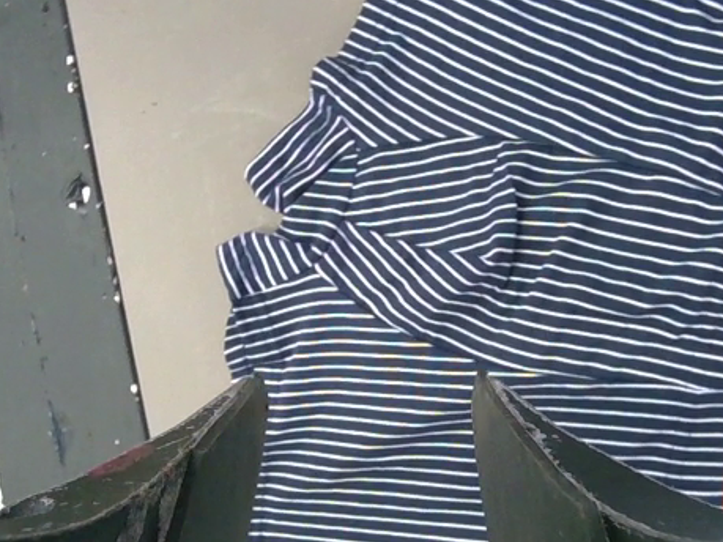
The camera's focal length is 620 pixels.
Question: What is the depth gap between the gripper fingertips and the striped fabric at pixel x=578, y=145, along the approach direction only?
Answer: about 14.7 cm

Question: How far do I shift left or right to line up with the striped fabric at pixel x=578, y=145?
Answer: 8.9 cm right

